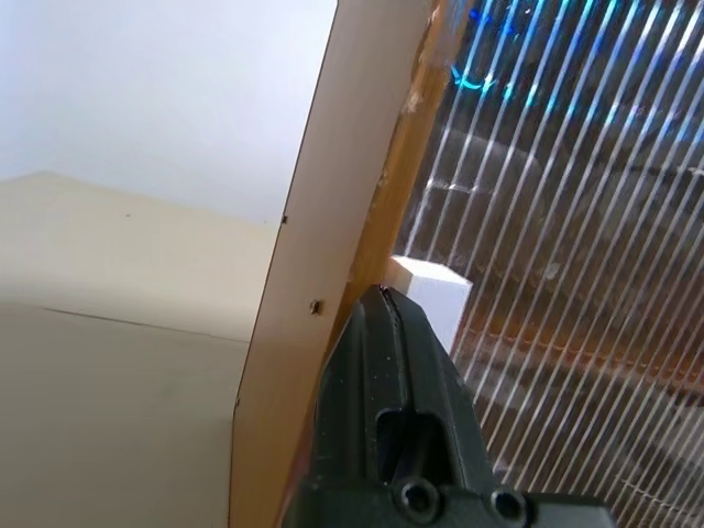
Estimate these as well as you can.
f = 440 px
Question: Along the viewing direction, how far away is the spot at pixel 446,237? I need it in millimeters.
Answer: Depth: 133 millimeters.

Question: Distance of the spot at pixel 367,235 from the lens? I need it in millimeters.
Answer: Approximately 98 millimeters.

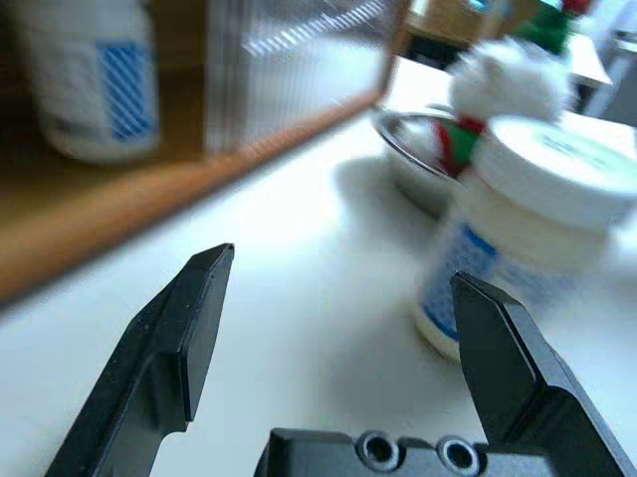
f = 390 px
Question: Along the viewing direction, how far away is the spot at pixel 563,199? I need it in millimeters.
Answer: Depth: 131 millimeters.

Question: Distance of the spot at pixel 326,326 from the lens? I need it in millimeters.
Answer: Approximately 197 millimeters.

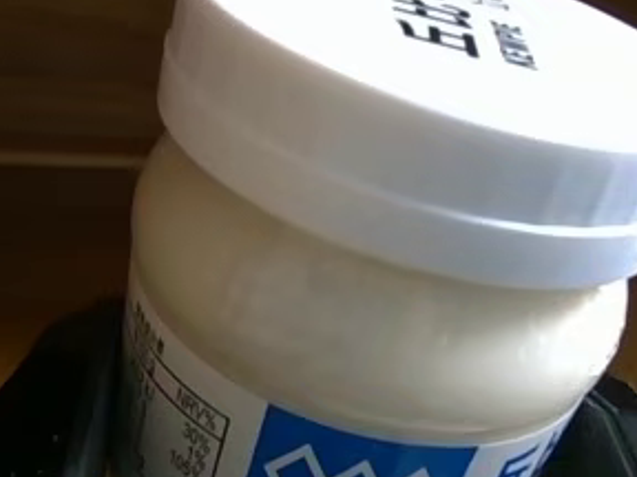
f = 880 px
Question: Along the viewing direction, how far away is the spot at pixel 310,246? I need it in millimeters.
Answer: Depth: 68 millimeters.

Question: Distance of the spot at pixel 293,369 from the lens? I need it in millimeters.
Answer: Approximately 71 millimeters.

